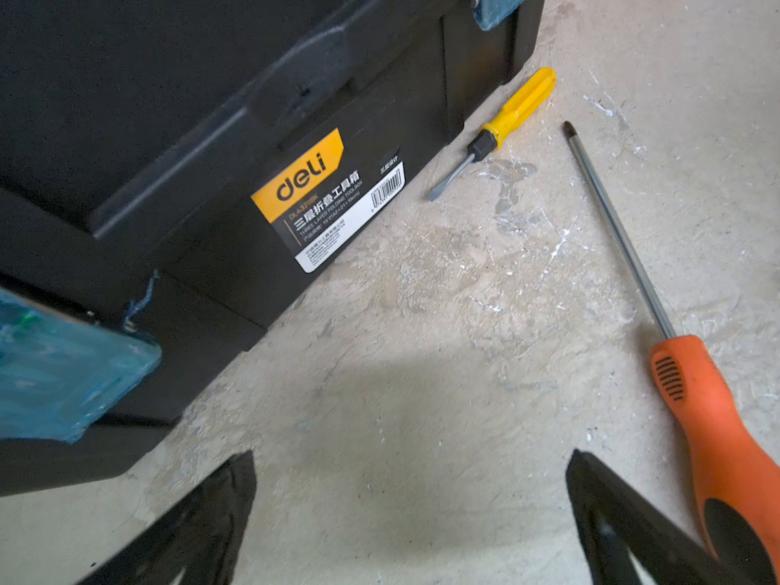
The small yellow screwdriver at (536,90) vs. the toolbox at (195,141): which is closer to the gripper fingertips?
The toolbox
Which way does the small yellow screwdriver at (536,90) have to go in the picture to reach the orange screwdriver at (764,535)? Up or down?
Down
What horizontal direction in the frame should the orange screwdriver at (764,535) be shifted so that it lines up with the gripper?
Left
Okay, so there's the orange screwdriver at (764,535). Is the small yellow screwdriver at (536,90) farther from the camera than that, or closer?
Farther
